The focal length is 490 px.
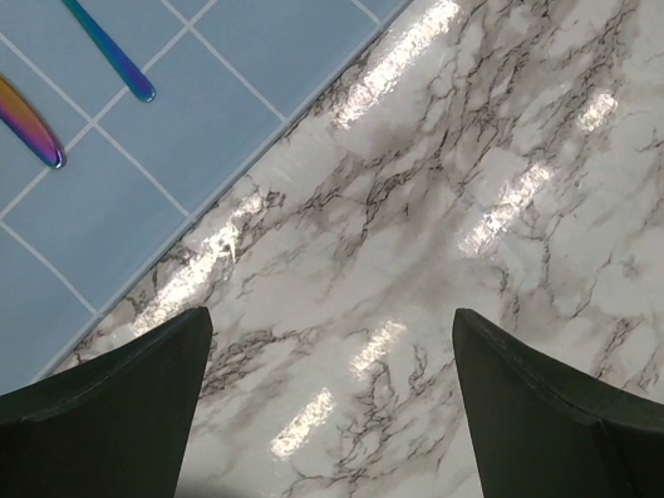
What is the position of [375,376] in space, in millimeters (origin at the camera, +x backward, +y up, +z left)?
(-330, -87, -30)

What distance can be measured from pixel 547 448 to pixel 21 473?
7.9 cm

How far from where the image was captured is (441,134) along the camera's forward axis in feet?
1.045

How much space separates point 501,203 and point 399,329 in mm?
108

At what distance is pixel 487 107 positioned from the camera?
12.57 inches

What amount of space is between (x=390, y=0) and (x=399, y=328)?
0.208 m

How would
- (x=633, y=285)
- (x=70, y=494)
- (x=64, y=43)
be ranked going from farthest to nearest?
(x=633, y=285) > (x=64, y=43) > (x=70, y=494)

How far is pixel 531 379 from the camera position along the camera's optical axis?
0.290 feet

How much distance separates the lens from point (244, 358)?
321 mm

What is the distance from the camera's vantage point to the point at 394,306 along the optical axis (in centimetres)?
32.6

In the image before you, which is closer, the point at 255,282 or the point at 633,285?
the point at 255,282

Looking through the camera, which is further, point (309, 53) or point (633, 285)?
point (633, 285)

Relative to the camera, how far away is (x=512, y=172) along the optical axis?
325mm

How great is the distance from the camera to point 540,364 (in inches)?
3.80

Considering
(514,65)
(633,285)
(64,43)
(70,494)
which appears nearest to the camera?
(70,494)

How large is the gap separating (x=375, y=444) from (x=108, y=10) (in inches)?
12.67

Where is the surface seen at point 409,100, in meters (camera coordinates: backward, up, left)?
(-0.315, 0.095, -0.050)

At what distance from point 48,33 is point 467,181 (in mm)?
270

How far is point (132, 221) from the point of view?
11.96 inches

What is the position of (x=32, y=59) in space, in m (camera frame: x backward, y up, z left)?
(-0.294, 0.111, 0.175)

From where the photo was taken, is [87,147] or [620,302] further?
[620,302]

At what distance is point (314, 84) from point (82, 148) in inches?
5.71

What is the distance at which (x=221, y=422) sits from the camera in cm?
32.4
